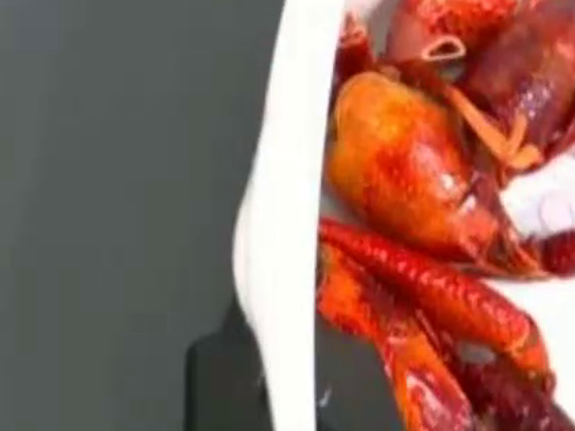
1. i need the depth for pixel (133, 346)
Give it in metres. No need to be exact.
0.17 m
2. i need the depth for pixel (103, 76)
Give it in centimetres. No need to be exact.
19 cm
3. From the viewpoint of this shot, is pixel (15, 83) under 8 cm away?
No
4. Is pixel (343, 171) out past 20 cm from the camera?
No
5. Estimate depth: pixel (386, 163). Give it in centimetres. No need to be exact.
16 cm
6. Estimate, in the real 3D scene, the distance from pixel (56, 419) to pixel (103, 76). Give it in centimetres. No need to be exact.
8 cm
